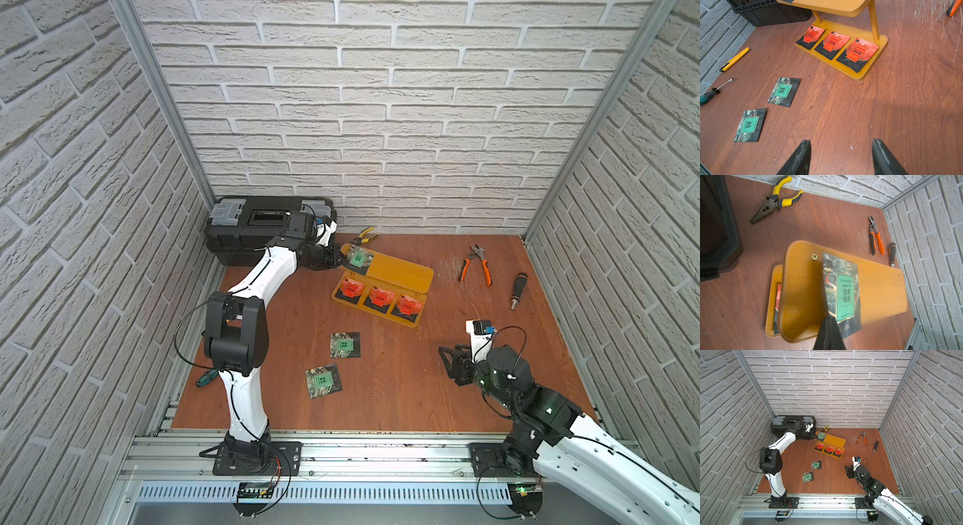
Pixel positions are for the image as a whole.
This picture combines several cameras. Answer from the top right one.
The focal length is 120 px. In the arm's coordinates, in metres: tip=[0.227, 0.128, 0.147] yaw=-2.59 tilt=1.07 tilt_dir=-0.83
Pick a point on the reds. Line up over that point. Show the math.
Reds: pixel (832, 43)
Spot straight below the gripper: (869, 156)
Gap right in the picture ≈ -0.080 m
Gap up in the picture ≈ 0.270 m
Picture right, in the arm's axes = (cos(yaw), sin(yaw)) = (cos(-2.59), sin(-2.59)) = (-0.852, -0.524)
Picture up, in the arm's axes = (-sin(yaw), cos(yaw)) = (0.524, -0.852)
Move = gap right × picture right + gap up × picture up = -0.080 × (-0.852, -0.524) + 0.270 × (0.524, -0.852) = (0.210, -0.188) m
New position = tip + move = (0.227, 0.128) + (0.210, -0.188) = (0.437, -0.060) m
Distance to move = √(0.210² + (-0.188)²) = 0.282 m
Lined up to begin with (within 0.02 m)? 0.282 ≥ 0.02, so no
